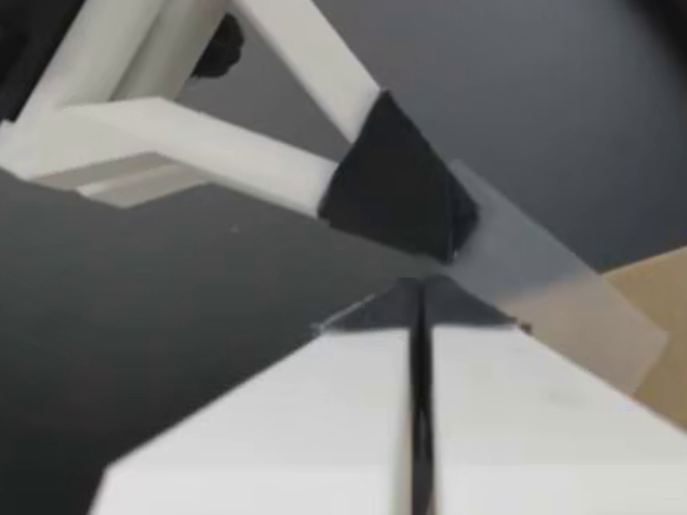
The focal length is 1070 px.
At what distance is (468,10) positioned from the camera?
1.404 feet

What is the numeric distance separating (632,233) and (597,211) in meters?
0.015

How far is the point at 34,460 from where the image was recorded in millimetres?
319

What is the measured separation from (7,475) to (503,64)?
9.21 inches

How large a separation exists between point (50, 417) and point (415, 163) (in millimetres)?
185

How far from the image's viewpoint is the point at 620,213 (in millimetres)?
379

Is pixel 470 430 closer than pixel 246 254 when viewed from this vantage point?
Yes

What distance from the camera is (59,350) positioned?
34.3cm

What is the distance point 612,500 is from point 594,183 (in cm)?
33.4

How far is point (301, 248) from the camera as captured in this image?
0.373 m

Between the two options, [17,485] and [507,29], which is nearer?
[17,485]

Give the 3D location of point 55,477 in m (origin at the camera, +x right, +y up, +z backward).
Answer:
(-0.085, -0.065, -0.317)

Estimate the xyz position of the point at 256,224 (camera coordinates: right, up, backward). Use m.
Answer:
(-0.030, 0.011, -0.378)

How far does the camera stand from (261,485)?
6.7 centimetres

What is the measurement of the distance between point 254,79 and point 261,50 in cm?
1.4

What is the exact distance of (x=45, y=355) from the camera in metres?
0.341

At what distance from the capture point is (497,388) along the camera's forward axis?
0.083m

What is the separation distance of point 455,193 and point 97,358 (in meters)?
0.185

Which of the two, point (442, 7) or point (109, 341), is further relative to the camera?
point (442, 7)

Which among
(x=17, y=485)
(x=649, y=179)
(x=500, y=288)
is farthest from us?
(x=649, y=179)

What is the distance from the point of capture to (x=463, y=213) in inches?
7.54

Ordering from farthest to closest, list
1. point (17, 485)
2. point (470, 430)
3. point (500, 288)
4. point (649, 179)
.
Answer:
point (649, 179) > point (17, 485) > point (500, 288) > point (470, 430)

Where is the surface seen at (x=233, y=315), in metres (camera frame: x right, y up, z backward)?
(-0.036, -0.019, -0.354)
